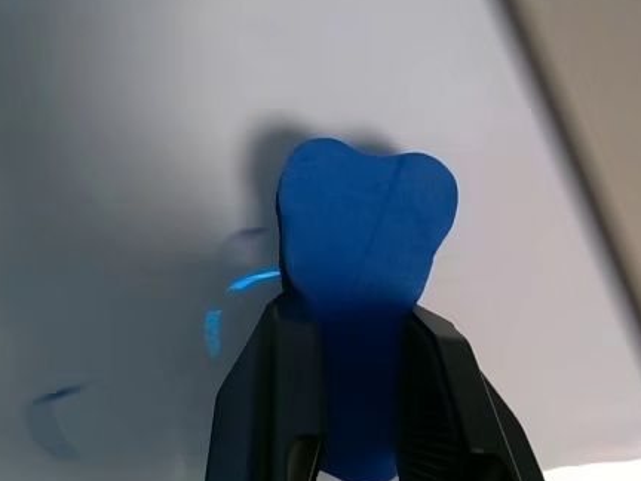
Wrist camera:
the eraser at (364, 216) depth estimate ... 12.4 centimetres
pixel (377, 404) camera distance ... 12.7 centimetres
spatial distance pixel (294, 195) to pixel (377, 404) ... 4.9 centimetres
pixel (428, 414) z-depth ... 10.3 centimetres
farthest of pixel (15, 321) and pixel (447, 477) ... pixel (15, 321)
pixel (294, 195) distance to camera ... 12.5 centimetres
